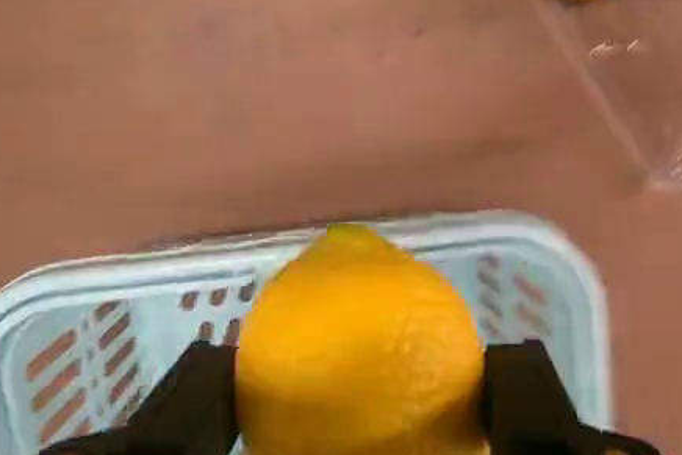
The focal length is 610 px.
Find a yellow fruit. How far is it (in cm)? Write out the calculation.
Pixel: (358, 365)
Edges: (236, 380), (479, 380)
Span in pixels = 479 - 236 = 243 px
Real span: about 5.1 cm
Depth = focal length * real span / span in pixels = 610 * 5.1 / 243 = 12.8 cm
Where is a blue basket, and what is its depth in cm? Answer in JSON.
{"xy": [55, 360], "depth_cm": 34.4}
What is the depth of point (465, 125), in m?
0.475
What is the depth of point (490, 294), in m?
0.446
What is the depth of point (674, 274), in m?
0.516
